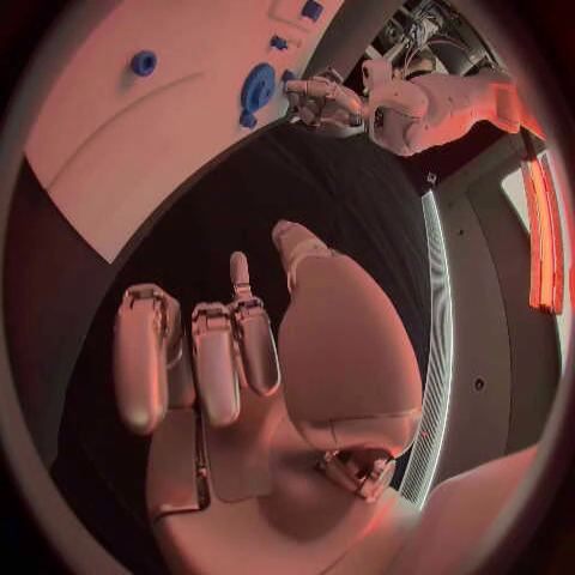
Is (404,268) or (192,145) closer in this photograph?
(192,145)

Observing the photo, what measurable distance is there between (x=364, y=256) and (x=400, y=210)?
88.4cm

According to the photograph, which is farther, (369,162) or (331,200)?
(369,162)

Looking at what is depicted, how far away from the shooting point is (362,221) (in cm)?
94.5

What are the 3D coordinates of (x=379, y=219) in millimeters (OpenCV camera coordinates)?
(714, -401, 1040)

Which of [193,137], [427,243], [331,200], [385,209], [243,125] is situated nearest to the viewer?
[193,137]

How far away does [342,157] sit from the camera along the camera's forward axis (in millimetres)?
1022

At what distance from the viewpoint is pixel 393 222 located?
1134 mm

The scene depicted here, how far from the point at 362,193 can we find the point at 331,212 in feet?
1.37

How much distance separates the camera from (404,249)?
1126 millimetres

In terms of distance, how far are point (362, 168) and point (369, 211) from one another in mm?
383

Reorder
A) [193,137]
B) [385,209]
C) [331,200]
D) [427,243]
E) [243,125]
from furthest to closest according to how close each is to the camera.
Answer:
[427,243], [385,209], [331,200], [243,125], [193,137]

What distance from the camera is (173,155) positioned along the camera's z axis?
0.428 feet

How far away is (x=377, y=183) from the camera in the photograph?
1.17 metres

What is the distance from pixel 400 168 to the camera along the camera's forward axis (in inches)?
62.84

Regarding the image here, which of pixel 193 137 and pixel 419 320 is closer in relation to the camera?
pixel 193 137

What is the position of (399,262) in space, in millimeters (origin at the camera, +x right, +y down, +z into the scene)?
(896, -149, 1051)

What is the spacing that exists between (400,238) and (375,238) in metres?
0.41

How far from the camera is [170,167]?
13.9 cm

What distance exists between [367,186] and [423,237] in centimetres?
102.6

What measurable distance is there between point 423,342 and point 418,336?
117 millimetres

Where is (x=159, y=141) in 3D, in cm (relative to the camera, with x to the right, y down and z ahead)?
(-11.7, -11.1, 10.3)

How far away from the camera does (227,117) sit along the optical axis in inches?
6.45
